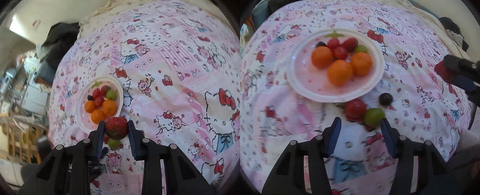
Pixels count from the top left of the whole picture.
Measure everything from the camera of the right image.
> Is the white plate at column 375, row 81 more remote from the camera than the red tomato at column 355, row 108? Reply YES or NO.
YES
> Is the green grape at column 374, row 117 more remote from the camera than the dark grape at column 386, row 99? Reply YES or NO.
NO
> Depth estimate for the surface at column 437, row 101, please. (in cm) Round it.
18
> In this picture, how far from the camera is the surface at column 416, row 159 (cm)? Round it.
11
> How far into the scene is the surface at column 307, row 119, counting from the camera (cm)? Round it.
13
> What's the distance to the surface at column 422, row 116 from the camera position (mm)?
151
